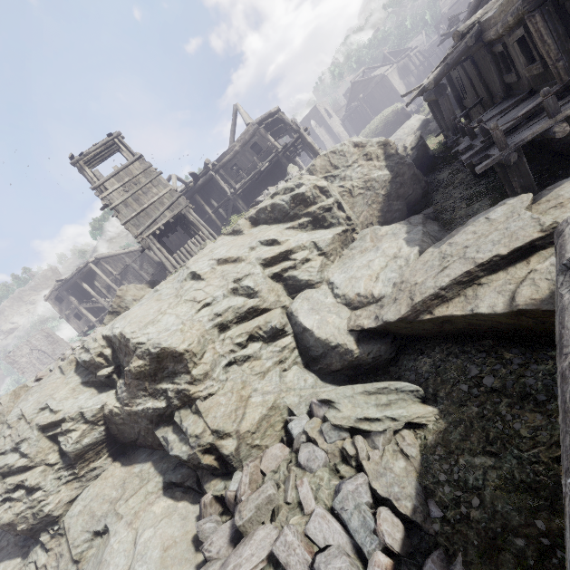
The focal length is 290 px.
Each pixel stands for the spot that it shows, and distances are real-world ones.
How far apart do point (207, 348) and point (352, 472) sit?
5.31 meters

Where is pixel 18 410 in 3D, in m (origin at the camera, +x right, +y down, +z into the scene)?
(-9.64, 4.51, 10.43)

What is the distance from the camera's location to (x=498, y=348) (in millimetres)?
6720

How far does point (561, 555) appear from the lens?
152 inches

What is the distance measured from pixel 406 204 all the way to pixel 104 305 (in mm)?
33492

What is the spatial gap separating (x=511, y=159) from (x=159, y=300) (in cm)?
1145

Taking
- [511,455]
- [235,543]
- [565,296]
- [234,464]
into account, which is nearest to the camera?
[565,296]

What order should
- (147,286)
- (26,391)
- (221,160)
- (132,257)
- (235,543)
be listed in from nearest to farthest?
(235,543) < (26,391) < (147,286) < (221,160) < (132,257)

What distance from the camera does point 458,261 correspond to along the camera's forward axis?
7002 mm

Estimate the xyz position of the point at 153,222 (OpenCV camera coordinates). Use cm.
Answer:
(-776, -370, 1707)

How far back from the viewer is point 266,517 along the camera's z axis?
20.1ft

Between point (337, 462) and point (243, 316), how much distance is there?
5098 mm

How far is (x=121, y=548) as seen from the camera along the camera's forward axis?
787 cm

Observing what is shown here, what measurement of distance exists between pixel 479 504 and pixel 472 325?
3.50 meters

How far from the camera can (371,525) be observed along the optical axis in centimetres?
506

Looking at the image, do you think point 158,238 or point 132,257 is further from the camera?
point 132,257

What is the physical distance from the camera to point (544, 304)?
4909mm

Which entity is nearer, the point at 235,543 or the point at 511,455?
the point at 511,455

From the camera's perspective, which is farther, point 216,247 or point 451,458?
point 216,247

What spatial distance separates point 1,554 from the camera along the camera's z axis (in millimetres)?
10417

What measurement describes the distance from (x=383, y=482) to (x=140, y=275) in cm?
3580

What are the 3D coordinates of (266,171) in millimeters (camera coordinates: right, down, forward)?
(-1440, -8961, 22890)

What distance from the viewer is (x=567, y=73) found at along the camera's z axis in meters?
8.11
